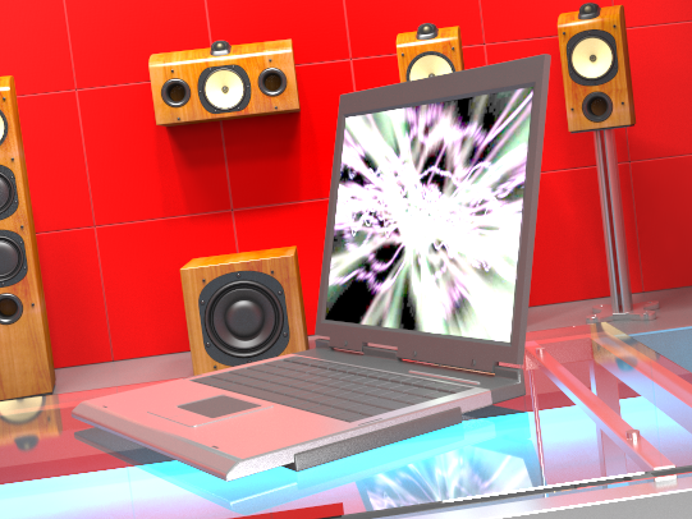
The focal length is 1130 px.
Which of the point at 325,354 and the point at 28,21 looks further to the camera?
the point at 28,21

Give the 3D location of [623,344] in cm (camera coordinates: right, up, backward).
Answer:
(28, -8, -112)

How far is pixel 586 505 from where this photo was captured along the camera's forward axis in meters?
0.71

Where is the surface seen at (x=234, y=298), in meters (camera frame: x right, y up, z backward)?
(-0.35, -0.12, -3.63)

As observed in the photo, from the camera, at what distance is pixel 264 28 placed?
4.14 metres

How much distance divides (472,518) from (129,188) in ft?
11.8

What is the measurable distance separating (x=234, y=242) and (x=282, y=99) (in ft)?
1.95

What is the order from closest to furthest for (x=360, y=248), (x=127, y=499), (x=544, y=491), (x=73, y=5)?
(x=544, y=491) < (x=127, y=499) < (x=360, y=248) < (x=73, y=5)

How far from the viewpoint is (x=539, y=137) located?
3.07 ft

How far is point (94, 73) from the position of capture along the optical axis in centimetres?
415

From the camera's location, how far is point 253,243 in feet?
13.8

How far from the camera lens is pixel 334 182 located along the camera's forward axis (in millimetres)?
1217

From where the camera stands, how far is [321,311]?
121 cm

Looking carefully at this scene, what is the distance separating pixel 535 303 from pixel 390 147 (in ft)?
10.5

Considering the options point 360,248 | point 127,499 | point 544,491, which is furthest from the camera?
point 360,248

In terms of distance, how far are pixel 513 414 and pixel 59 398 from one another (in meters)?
0.55

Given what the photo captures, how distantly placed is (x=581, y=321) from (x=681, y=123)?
3.11 ft

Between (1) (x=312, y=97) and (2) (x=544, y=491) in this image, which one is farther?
(1) (x=312, y=97)

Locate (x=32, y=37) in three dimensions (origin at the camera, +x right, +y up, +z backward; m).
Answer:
(-1.12, 0.80, -4.13)

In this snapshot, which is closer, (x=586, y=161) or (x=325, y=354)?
(x=325, y=354)

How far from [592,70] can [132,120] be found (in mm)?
1667

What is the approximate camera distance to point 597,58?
365 cm

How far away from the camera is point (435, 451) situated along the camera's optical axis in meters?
0.82
